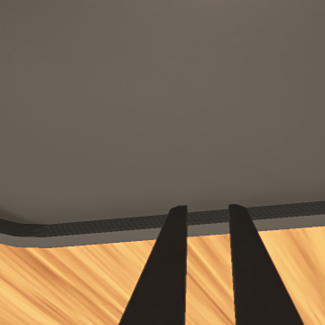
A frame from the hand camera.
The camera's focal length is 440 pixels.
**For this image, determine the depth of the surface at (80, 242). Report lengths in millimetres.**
221

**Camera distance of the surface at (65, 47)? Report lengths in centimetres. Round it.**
17

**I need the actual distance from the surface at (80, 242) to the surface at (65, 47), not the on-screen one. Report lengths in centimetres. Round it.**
10

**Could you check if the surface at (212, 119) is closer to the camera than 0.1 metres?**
no

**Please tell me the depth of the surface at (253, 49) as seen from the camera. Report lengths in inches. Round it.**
6

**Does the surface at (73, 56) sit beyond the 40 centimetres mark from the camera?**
no

